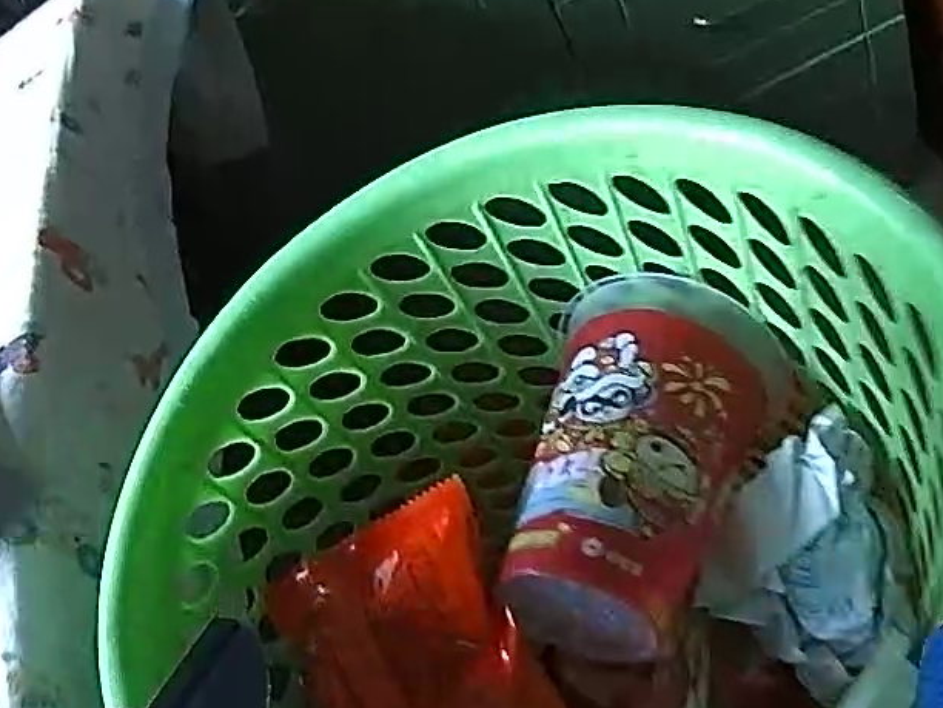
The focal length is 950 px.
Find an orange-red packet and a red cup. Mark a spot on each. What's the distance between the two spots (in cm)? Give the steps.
Orange-red packet: pixel (421, 674), depth ≈ 28.5 cm
Red cup: pixel (669, 389), depth ≈ 31.0 cm
Gap across the image ≈ 11.9 cm
Depth gap = 31.0 − 28.5 = 2.5 cm
Total distance = √(gap across the image² + depth gap²) = √(11.9² + 2.5²) = 12.2 cm
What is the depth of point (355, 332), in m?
0.337
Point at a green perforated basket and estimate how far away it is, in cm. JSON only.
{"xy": [387, 354], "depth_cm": 34.9}
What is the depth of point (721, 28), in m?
0.914
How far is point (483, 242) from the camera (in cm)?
33.8
